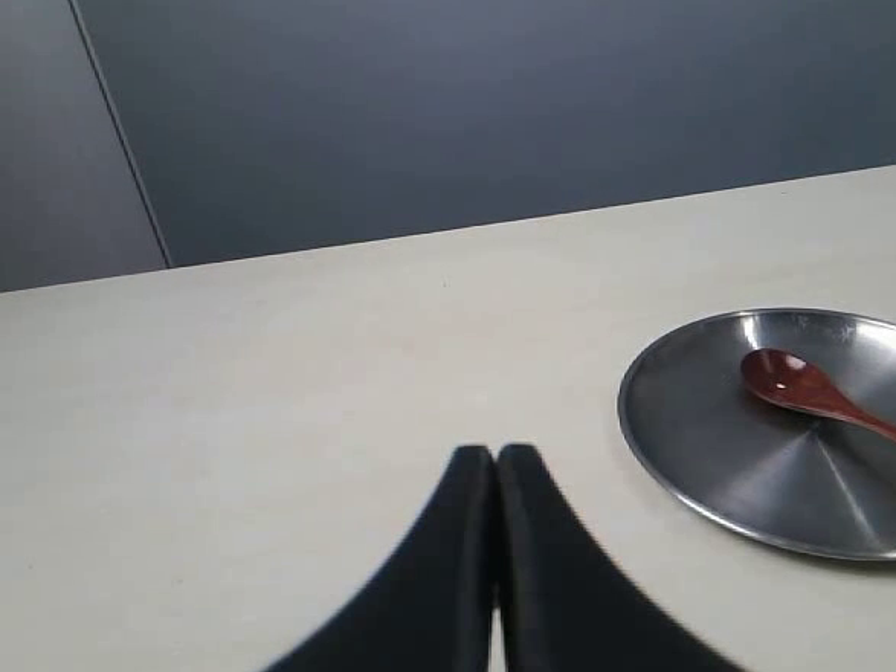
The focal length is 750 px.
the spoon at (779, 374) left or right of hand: right
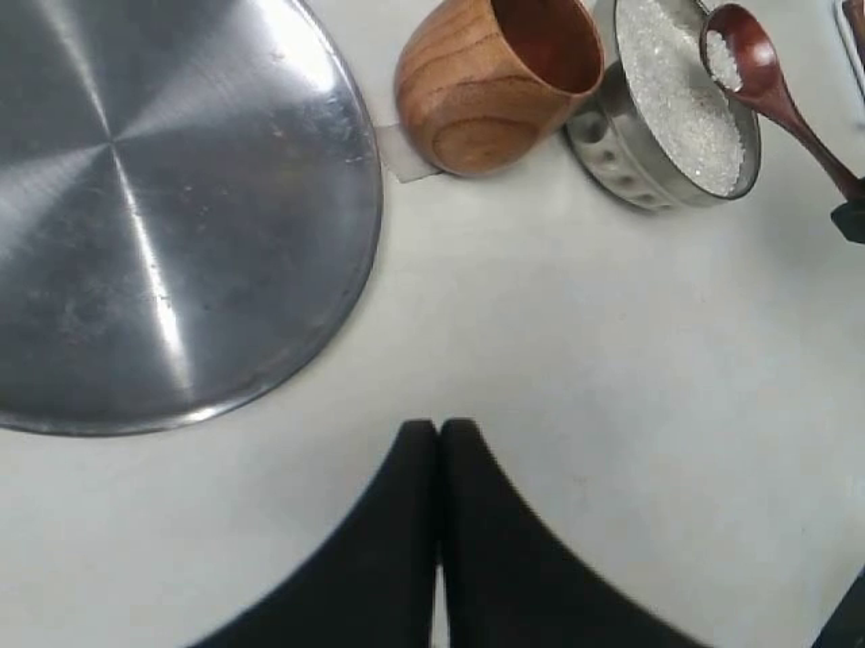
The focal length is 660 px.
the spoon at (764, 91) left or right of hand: right
